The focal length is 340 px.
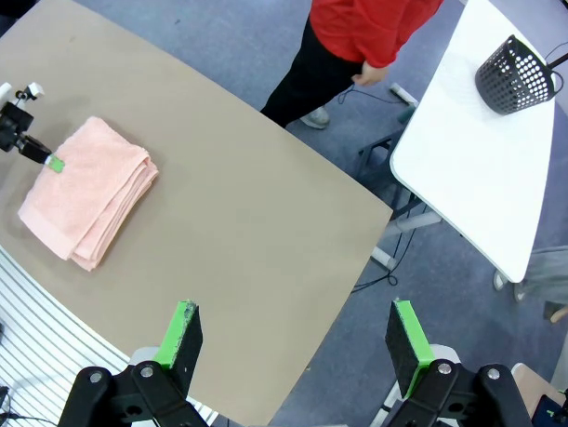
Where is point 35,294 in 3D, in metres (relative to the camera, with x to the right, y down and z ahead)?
(-0.636, 0.203, 0.680)

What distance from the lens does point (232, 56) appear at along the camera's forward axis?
175.0 cm

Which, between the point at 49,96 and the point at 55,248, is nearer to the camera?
the point at 55,248

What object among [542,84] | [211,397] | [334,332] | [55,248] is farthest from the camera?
[334,332]

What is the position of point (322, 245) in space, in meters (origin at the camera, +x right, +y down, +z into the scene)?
(0.083, 0.069, 0.733)

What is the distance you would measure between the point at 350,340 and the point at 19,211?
1505 millimetres

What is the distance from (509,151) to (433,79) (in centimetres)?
37.3

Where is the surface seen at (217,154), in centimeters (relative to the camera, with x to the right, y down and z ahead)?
(-14.3, -12.7, 71.7)

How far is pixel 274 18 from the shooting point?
6.148ft

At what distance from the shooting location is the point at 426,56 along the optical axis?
212.4cm

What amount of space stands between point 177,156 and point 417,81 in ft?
6.32

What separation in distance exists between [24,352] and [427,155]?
1.22 m

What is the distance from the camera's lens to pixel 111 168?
61.1cm

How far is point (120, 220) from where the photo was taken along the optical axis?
0.62 meters

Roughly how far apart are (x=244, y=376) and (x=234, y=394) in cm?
4.7

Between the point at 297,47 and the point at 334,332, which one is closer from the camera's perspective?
the point at 334,332

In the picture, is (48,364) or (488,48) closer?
(48,364)

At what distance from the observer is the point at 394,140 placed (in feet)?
4.78

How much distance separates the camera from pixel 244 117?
0.75 metres

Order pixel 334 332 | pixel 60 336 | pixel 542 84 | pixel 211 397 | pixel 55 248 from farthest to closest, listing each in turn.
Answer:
pixel 334 332 → pixel 542 84 → pixel 60 336 → pixel 211 397 → pixel 55 248

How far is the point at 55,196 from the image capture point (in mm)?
573

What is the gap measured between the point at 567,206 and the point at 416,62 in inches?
71.90

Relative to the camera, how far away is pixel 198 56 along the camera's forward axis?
67.15 inches
